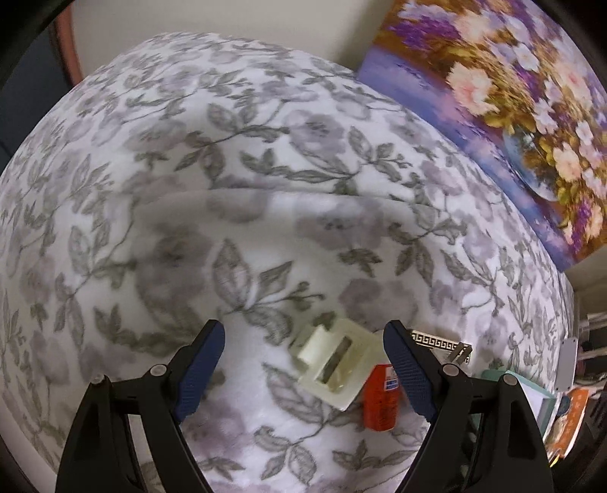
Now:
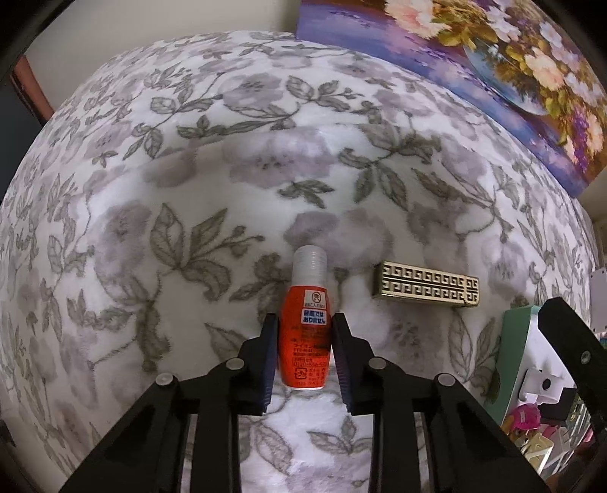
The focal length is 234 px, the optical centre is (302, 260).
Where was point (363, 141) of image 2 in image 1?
[410, 220]
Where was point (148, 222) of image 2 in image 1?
[209, 254]
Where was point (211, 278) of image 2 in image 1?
[274, 325]
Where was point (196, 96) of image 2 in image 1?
[260, 120]
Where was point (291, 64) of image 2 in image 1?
[353, 111]
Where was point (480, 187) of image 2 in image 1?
[485, 267]
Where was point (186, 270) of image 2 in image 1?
[249, 314]
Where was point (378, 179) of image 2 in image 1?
[415, 256]
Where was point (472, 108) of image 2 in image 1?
[493, 186]
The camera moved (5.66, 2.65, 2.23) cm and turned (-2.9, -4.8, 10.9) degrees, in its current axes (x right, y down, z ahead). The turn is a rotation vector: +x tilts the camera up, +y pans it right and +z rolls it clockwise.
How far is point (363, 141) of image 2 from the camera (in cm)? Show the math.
Match in image 1: (410, 220)
Lens distortion: too large to triangulate
Depth: about 16.2 cm
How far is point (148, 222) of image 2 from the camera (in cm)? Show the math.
Match in image 1: (209, 254)
Lens distortion: too large to triangulate
Depth: about 13.9 cm
